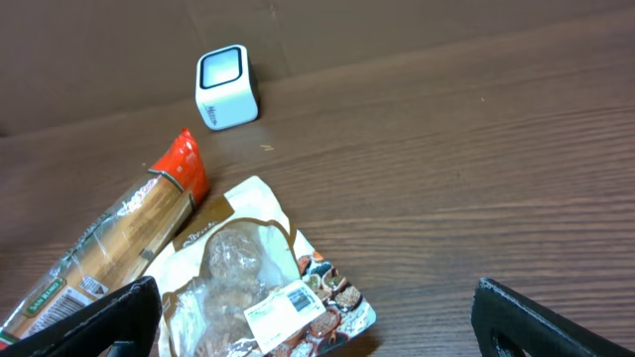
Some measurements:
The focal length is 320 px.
1. Quick one: lateral offset from the jaws to the packet at column 259, row 298? (Unit: cm) No need to be exact. Answer in a sentence.
That's 4cm left.
2. Report fingertip-to-printed barcode at column 301, row 298 range. (Unit: cm) No need to be exact. Answer in a sentence.
The printed barcode at column 301, row 298 is 14cm away.
3. Along the line the hand is pointing, how far ahead of the fingertips does the packet at column 259, row 298 lie? (Unit: cm) No need to be exact. Tell me briefly.
11cm or so.
